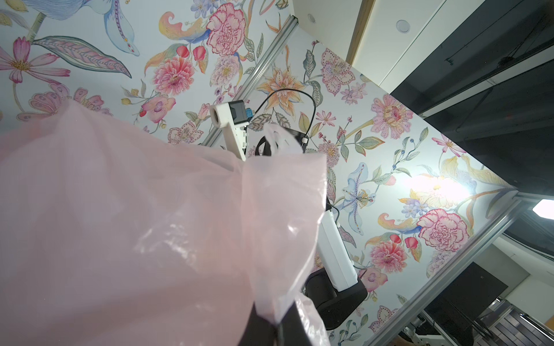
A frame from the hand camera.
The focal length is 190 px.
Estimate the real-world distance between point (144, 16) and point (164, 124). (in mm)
Straight line: 311 millimeters.

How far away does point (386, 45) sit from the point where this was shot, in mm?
Roughly 654 millimeters from the viewpoint.

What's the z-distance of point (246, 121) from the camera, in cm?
About 29.7 centimeters from the camera.

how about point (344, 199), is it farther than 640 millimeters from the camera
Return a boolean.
true

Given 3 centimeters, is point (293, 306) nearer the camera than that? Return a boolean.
false

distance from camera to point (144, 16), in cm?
The depth is 42.3 centimeters.

